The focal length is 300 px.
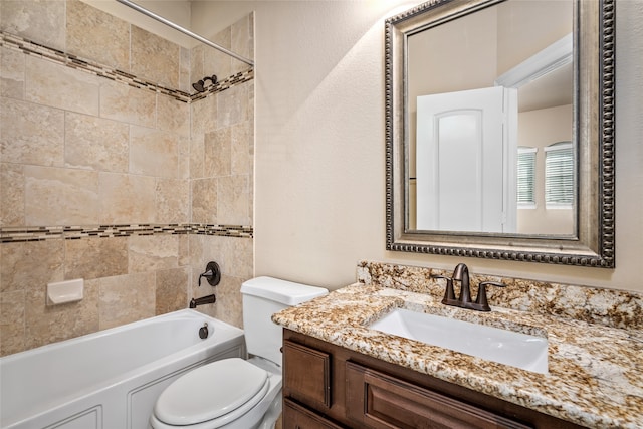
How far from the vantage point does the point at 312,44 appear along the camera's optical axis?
1.53m

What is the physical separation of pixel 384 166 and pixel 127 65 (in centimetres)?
177

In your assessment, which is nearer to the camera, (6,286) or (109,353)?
(6,286)

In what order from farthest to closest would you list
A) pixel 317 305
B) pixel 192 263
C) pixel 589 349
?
pixel 192 263
pixel 317 305
pixel 589 349

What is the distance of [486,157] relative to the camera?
1.06m

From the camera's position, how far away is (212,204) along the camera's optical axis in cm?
206

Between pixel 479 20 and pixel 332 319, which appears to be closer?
pixel 332 319

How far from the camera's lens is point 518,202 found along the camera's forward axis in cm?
99

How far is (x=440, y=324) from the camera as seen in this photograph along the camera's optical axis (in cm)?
98

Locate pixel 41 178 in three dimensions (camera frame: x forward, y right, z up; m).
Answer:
(1.58, -1.46, 0.19)

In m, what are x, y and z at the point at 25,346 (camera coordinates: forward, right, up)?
(1.53, -1.50, -0.67)

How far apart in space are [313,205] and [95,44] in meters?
1.61

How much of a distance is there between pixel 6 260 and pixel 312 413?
1.68 metres

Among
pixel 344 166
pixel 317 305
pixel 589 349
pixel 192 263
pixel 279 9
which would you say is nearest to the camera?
pixel 589 349

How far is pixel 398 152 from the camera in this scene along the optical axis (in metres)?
1.24

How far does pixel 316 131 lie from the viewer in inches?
59.4

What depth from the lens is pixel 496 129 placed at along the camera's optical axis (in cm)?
105

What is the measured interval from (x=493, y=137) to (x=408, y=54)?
485 mm

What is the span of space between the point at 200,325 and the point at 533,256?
76.3 inches

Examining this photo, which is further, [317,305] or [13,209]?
[13,209]

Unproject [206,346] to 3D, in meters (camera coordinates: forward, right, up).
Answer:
(1.64, -0.62, -0.71)

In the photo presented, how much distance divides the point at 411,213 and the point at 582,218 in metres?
0.53

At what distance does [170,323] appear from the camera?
2.02m
